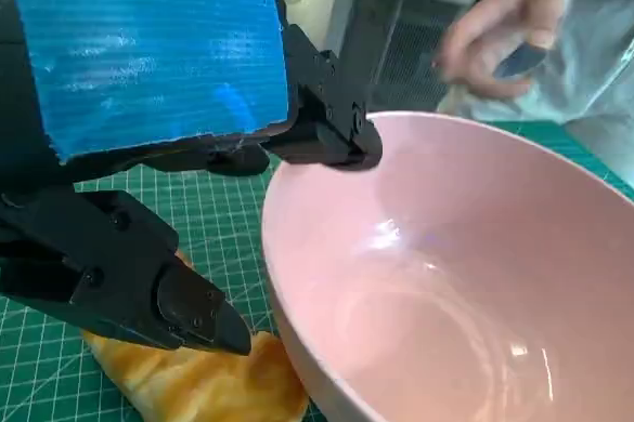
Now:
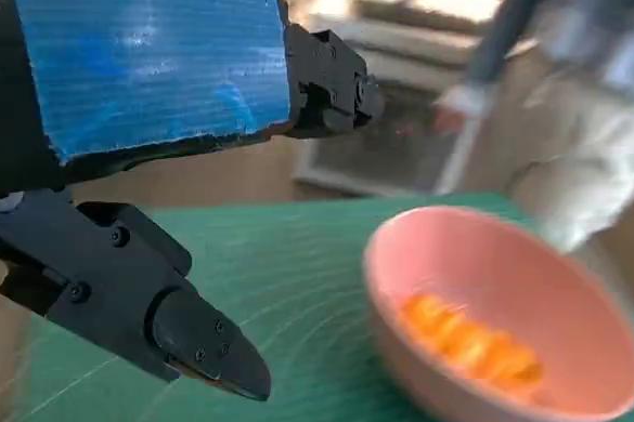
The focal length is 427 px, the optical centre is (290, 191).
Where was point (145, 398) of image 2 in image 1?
[10, 398]
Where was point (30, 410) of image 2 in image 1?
out of view
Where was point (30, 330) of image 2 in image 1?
out of view
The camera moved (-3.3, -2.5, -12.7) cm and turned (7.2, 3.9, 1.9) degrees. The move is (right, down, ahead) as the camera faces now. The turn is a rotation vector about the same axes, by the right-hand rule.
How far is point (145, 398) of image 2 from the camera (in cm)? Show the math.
Same point in image 1: (10, 398)
Lens distortion: small
Corrected for the turn = (10, 398) rotated by (-7.2, -3.9, -1.9) degrees = (-49, 493)
Disparity in x = -49 - 145 = -194 px
Pixels from centre = -49 - 290 = -339 px
Depth = (focal length * move right - pixels from centre * move ahead) / disparity = (427 * (-3.3) - (-339) * (-12.7)) / (-194) = (-1409.1 - 4305.3) / (-194) = -5714.4 / (-194) = 29.5 cm
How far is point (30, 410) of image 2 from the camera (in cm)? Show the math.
Same point in image 1: out of view, so can't triangulate
Depth by eye ≈ 27.2 cm
